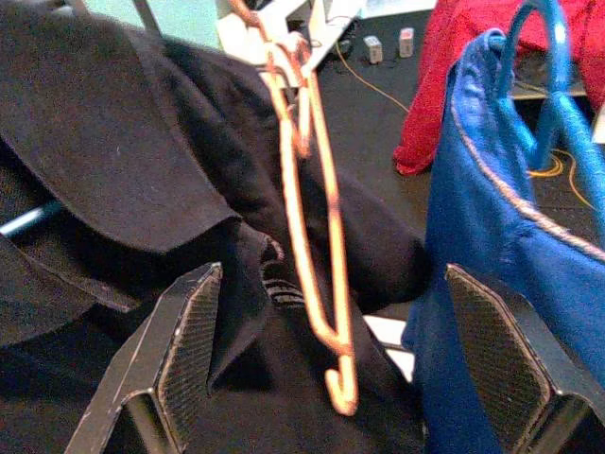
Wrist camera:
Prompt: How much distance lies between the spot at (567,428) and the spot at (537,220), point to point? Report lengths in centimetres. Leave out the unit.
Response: 9.7

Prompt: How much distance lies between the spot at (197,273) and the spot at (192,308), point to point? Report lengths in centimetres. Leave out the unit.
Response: 1.7

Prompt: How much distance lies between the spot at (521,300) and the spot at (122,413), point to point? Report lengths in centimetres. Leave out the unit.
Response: 8.3

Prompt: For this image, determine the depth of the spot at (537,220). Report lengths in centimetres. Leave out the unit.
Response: 14.6

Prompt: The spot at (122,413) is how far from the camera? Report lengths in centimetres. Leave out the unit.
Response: 6.4

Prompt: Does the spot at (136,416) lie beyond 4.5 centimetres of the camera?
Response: yes

